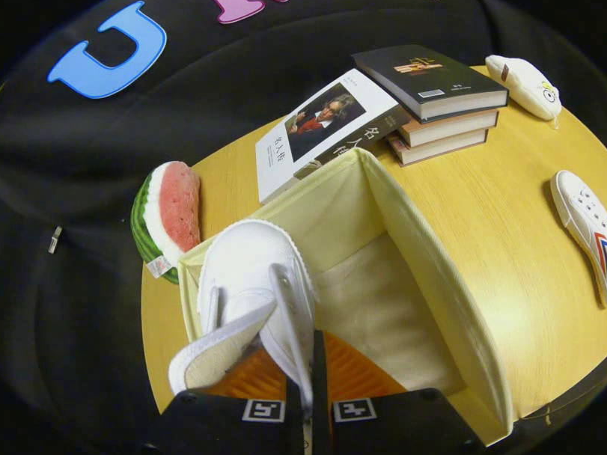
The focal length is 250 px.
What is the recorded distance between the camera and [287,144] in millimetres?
398

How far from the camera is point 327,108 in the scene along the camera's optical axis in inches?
13.79

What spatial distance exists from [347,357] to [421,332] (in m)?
0.186

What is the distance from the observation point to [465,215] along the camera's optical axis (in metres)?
0.285

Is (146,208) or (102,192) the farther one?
(102,192)

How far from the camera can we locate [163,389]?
0.373 m

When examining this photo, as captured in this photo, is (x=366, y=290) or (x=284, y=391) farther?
(x=366, y=290)

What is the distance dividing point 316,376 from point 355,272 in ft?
0.736

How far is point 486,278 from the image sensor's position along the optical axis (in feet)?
0.792

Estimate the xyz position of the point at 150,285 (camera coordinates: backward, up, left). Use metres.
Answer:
(-0.505, -0.157, 0.377)

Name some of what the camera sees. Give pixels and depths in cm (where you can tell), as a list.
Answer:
- white book [318, 129]: 34.8 cm
- small white plush pouch [526, 85]
- white canvas shoe [252, 283]
- wooden table [513, 215]: 25.1 cm
- watermelon-slice toy [167, 215]: 40.6 cm
- open pale-yellow storage box [423, 275]

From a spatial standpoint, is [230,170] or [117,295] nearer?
[230,170]

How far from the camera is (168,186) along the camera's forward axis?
44.1 cm

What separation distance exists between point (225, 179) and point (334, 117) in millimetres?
310

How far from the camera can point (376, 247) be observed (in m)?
0.301

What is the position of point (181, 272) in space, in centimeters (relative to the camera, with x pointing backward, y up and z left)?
(-21.1, -4.8, 11.7)

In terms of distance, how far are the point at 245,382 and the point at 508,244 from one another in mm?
342

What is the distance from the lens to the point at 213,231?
0.480 m
